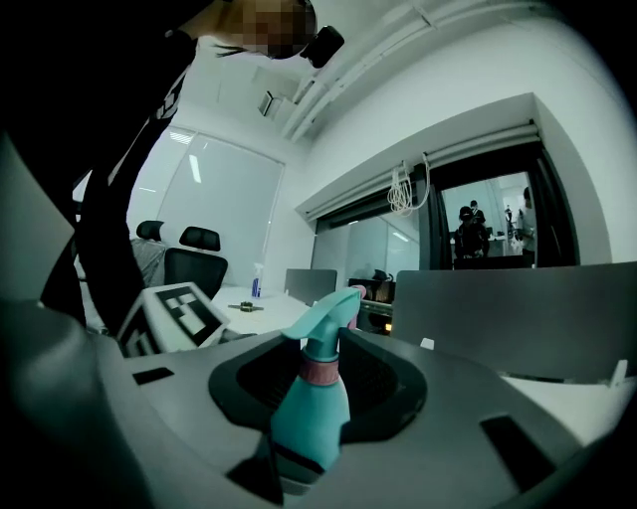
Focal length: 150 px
viewer distance to the spot at <326, 157> (m)	1.40
farther of the spot at <413, 341> and the spot at <193, 347>	spot at <413, 341>
depth difference (the spot at <287, 213> farther than the spot at <351, 134>) (m)	0.66
the spot at <326, 157> ↔ the spot at <282, 247> distance (m)	1.10
the spot at <282, 247> camera distance (m)	1.72
camera-to-spot at <215, 155> distance (m)	1.32
